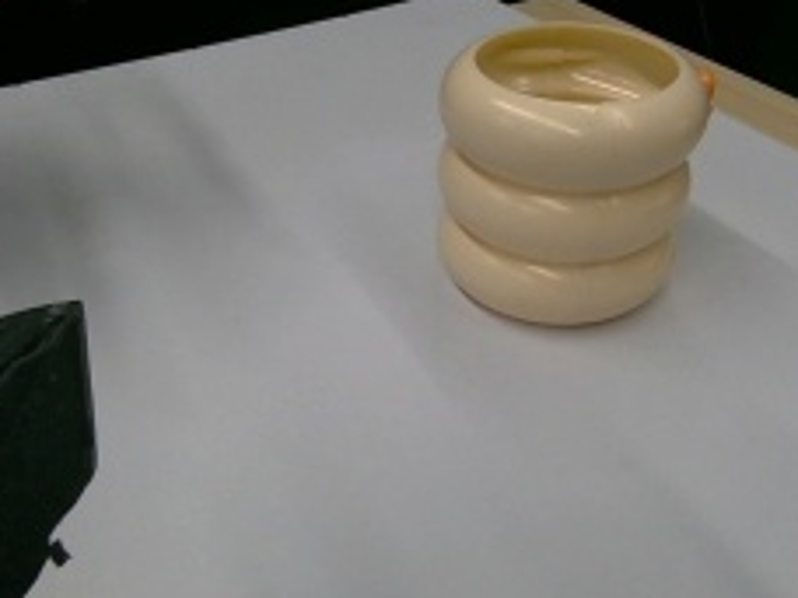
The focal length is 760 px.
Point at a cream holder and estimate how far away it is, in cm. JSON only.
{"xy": [561, 138], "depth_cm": 26.4}
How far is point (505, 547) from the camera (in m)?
0.240
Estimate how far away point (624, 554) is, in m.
0.237
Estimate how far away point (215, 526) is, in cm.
24.9
